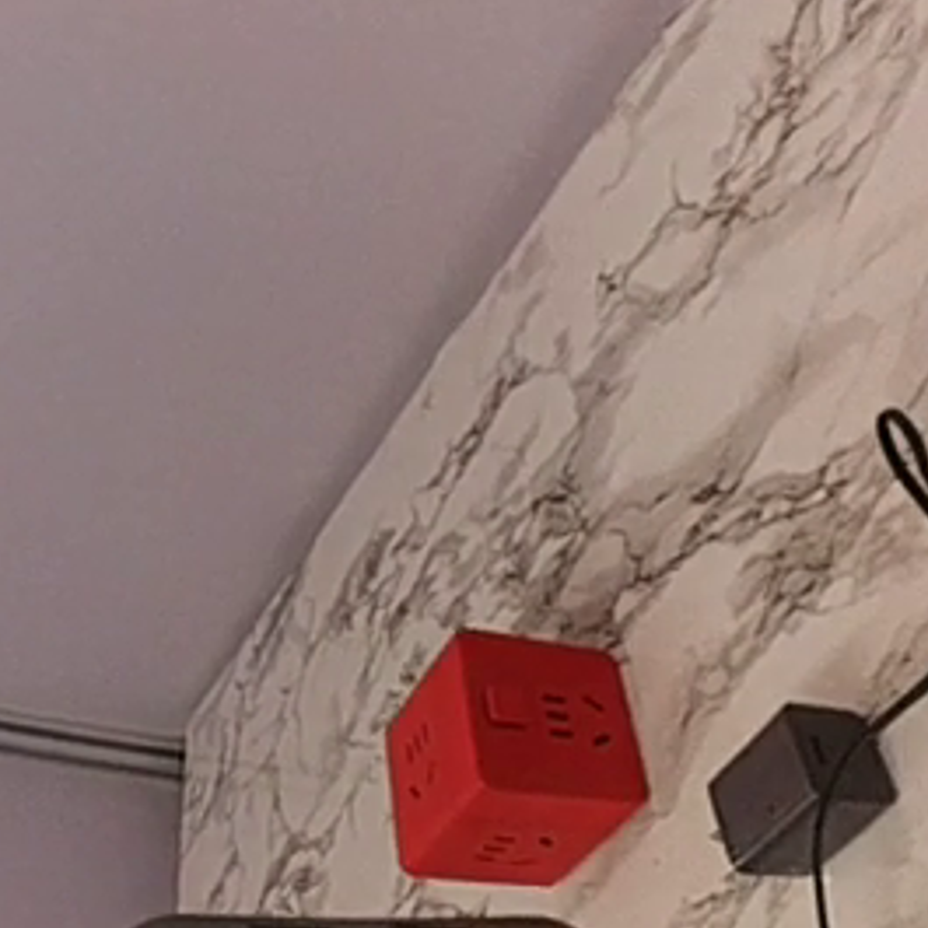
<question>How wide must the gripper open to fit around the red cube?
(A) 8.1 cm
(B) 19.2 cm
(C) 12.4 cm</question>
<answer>A</answer>
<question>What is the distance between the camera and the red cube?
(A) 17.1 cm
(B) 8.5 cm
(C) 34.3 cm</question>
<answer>C</answer>
